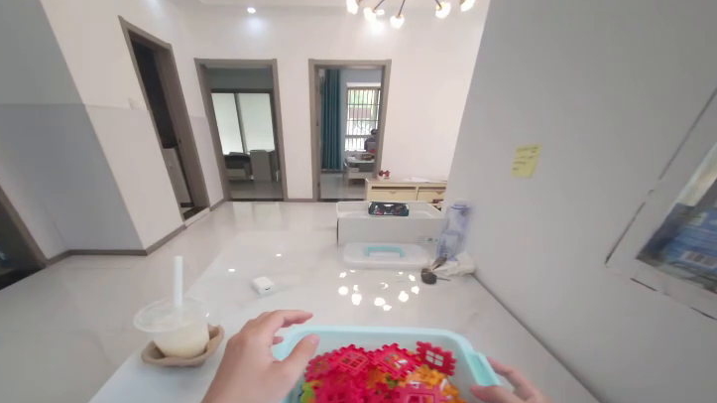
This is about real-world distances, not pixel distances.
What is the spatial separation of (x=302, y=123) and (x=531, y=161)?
3672 millimetres

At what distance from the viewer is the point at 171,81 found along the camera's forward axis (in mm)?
3312

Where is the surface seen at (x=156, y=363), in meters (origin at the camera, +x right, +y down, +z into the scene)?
(-0.309, 0.319, 0.385)

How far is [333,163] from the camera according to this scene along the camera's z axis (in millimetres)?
8006

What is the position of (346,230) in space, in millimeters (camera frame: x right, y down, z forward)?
(-42, 131, 1046)

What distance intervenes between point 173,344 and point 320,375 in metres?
0.244

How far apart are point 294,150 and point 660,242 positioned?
170.26 inches

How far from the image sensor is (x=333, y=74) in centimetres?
666.7

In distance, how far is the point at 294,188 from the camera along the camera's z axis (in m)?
4.688

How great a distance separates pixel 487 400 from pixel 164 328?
44.2cm

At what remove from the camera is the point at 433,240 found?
3.345 feet

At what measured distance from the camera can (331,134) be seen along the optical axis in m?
7.516

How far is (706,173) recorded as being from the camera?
1.248 feet

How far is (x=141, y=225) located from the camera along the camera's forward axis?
7.692 feet

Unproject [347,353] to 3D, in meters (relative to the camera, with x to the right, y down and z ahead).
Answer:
(-0.013, 0.252, 0.344)

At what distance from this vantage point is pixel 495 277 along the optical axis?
2.311 ft
